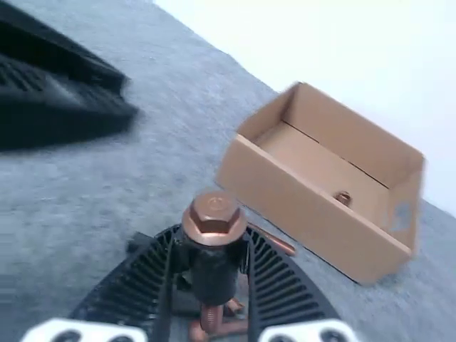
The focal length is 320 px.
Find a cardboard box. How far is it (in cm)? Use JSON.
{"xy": [304, 149], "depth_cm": 44.0}
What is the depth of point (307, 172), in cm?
40.7
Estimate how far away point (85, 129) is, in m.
0.10
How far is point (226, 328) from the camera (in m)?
0.24
